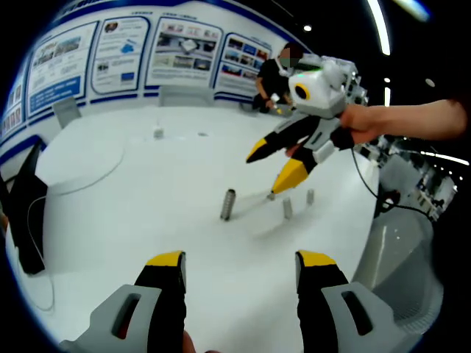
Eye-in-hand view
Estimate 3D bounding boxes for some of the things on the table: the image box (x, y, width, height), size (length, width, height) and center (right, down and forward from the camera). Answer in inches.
metal spring: [220, 189, 16, 32], [0.5, 0.4, 2.2], [-0.5, 1.8, 9.2] in

